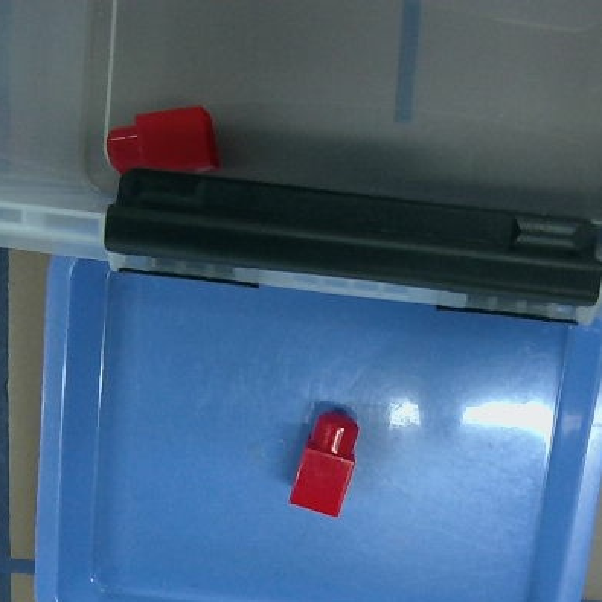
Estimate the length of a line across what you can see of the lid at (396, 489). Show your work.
Actual size ≈ 33.3 cm
Opposite edges: (41, 448), (592, 513)
Size in pixels = √((592 - 41)² + (513 - 448)²) = 555 px
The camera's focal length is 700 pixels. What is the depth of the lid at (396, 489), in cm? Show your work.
Distance = focal length · actual size / size in pixels = 700 · 33.3 / 555 = 42.0 cm
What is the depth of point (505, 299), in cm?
26.1
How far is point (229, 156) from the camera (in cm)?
41.5
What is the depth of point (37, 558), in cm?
43.4
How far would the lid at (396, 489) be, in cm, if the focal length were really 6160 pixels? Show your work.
Distance = focal length · actual size / size in pixels = 6160 · 33.3 / 555 = 369.6 cm
